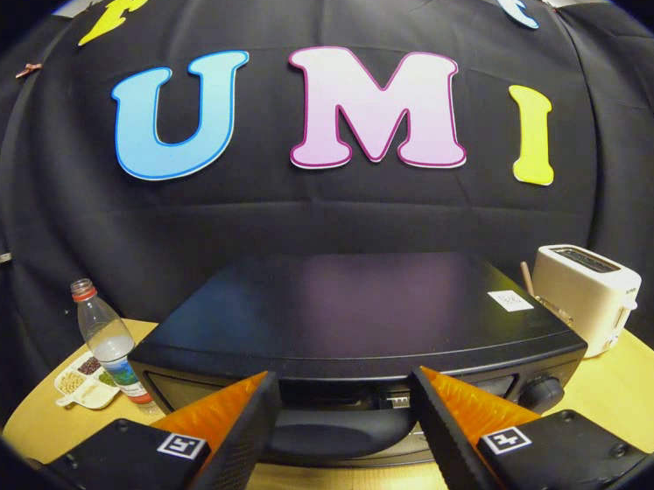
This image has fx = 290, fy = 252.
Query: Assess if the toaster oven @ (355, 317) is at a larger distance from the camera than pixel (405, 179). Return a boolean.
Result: False
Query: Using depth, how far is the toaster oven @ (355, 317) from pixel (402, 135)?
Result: 46.0 cm
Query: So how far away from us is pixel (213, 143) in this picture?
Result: 48.2 cm
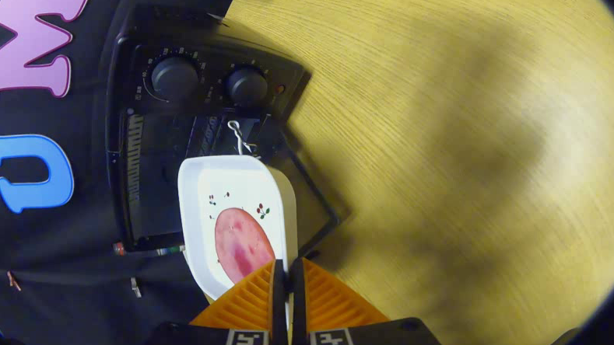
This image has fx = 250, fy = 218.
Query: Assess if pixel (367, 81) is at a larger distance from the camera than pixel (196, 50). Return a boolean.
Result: True
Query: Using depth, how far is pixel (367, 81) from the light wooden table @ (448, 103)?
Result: 7.8 cm
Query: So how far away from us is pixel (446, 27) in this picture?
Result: 14.9 cm
